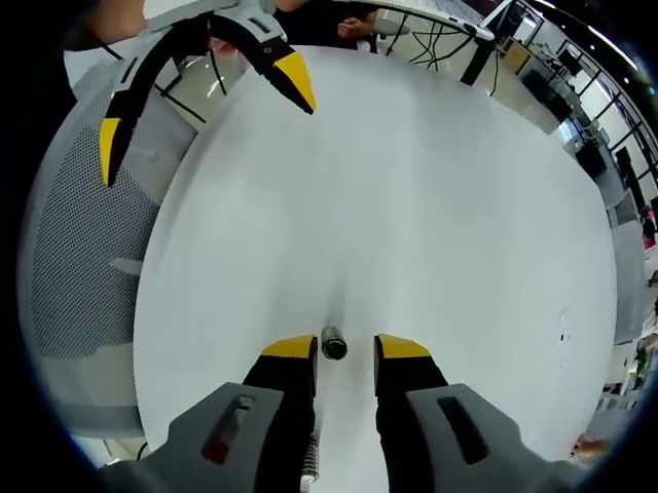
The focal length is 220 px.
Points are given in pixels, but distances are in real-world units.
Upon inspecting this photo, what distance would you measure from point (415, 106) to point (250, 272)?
31.3cm

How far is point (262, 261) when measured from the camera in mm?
184

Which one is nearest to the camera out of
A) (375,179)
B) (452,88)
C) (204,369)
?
(204,369)

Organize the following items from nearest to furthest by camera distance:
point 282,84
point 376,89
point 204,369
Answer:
point 282,84 < point 204,369 < point 376,89

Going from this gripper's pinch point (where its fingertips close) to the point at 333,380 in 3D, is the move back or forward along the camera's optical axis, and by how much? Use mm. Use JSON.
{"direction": "forward", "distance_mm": 34}

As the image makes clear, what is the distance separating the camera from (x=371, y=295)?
18.4 cm

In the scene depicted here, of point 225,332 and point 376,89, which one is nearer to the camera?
point 225,332

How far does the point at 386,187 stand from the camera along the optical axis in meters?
0.216

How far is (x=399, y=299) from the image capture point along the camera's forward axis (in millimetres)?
184

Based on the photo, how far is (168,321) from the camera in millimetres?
156

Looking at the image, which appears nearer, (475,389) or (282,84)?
(282,84)

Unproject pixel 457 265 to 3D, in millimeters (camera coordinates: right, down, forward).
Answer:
(121, 23, 199)

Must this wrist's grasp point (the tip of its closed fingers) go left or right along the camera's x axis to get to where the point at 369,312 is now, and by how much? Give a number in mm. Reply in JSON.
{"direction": "right", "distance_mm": 23}

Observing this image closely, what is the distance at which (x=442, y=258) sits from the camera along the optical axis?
0.199 meters

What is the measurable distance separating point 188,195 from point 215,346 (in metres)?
0.160

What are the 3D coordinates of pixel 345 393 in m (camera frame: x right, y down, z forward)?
(0.007, 0.131, 0.156)

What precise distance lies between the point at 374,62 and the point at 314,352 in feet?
1.480

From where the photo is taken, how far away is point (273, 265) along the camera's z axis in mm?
184

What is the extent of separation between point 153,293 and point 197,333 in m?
0.070

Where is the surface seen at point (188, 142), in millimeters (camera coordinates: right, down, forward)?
(-199, -134, 217)

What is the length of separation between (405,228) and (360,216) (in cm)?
4.6

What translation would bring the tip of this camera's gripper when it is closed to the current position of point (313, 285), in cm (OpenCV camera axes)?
(-2.5, -2.6, 5.6)

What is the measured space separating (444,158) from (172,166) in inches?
13.77

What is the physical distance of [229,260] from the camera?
181 millimetres

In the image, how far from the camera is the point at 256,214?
196 mm

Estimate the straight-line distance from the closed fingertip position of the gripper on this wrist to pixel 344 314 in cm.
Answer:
5.1

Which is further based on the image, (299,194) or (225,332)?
(299,194)
